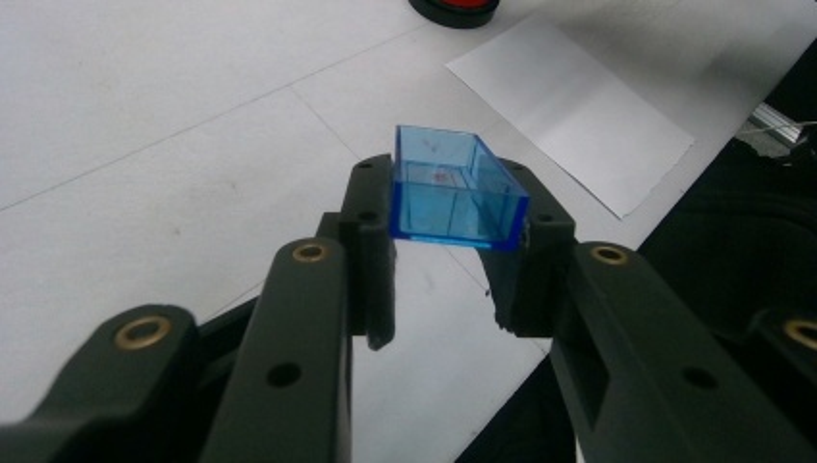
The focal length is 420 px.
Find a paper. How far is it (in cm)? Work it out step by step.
Location: (606, 136)
Edge pixels: (495, 38), (658, 180)
Size in pixels = sqrt((658 - 495)^2 + (180 - 38)^2) = 216 px
Real size: about 14.6 cm
Distance = focal length * real size / size in pixels = 420 * 14.6 / 216 = 28.4 cm
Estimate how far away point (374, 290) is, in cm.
8.6
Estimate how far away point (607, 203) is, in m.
0.24
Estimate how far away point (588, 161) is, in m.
0.26
